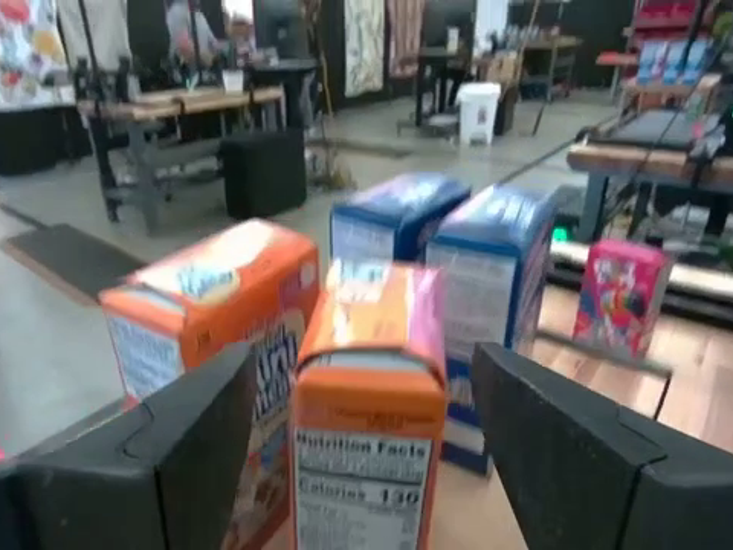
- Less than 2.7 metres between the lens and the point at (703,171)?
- Yes
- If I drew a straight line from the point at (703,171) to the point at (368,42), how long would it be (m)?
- 5.41 metres
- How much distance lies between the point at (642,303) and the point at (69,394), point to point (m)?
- 1.98 metres
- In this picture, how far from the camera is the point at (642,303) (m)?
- 0.56 metres
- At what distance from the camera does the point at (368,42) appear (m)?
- 6.13 metres
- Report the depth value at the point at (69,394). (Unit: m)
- 1.83 metres
